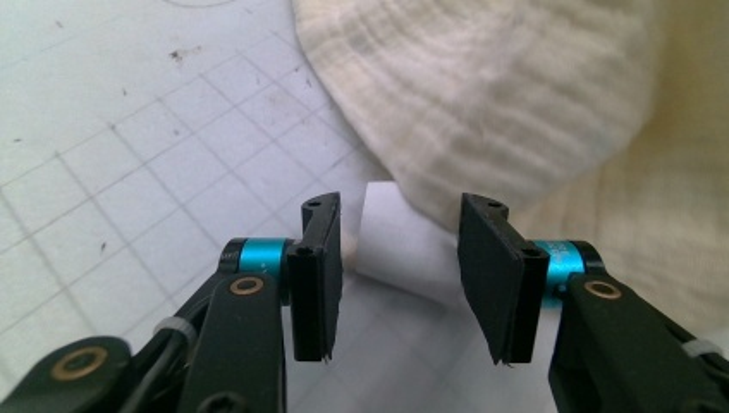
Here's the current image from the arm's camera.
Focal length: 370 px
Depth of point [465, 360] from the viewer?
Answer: 10.6 cm.
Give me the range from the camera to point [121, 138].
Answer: 13.7 cm.
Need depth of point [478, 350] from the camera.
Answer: 10.7 cm.
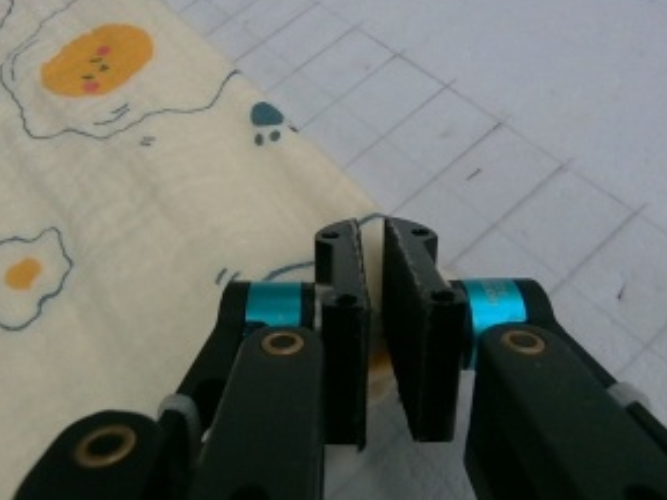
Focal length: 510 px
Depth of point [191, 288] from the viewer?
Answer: 12.5 cm.
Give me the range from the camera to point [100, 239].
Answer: 13.7 cm.
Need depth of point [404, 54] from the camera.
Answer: 14.9 cm.
